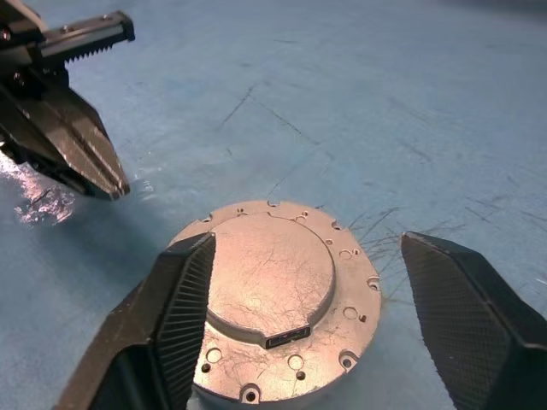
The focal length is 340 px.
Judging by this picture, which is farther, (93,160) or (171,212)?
(171,212)

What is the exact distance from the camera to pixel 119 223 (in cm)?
21.4

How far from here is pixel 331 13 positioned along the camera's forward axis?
0.424 m

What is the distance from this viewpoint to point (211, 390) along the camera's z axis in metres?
0.115

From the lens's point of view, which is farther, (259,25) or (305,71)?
(259,25)

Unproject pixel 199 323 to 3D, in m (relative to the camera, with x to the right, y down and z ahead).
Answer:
(-0.017, 0.029, 0.084)

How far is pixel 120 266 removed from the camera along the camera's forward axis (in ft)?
0.636

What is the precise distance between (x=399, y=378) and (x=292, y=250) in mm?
75

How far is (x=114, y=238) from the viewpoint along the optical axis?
8.12 inches

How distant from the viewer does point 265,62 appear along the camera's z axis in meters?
0.348

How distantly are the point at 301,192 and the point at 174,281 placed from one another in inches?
6.51

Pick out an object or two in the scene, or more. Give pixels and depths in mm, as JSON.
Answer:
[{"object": "round grey lid", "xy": [271, 272], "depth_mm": 139}]

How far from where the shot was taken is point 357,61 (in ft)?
1.118

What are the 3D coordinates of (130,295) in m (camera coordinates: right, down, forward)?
(-0.029, 0.019, 0.070)

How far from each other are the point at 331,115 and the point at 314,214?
0.144 meters

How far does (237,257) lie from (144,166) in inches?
5.60

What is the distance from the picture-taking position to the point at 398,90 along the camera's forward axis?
12.02 inches

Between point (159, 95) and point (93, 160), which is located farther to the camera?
point (159, 95)
